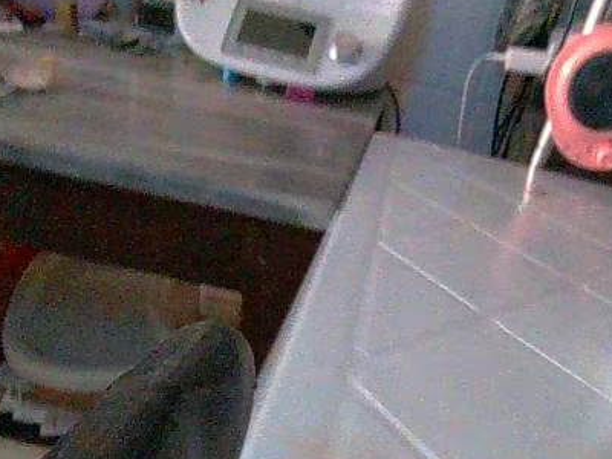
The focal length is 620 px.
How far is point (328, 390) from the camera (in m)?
0.219
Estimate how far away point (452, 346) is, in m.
0.269
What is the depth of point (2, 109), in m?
0.447
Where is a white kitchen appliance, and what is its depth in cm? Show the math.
Position in the image: (325, 35)
Edges: (178, 26), (404, 26)
Apparent size = 404 - 178 = 226 px
Physical size: about 26.9 cm
Distance = focal length * physical size / apparent size = 620 * 26.9 / 226 = 73.8 cm
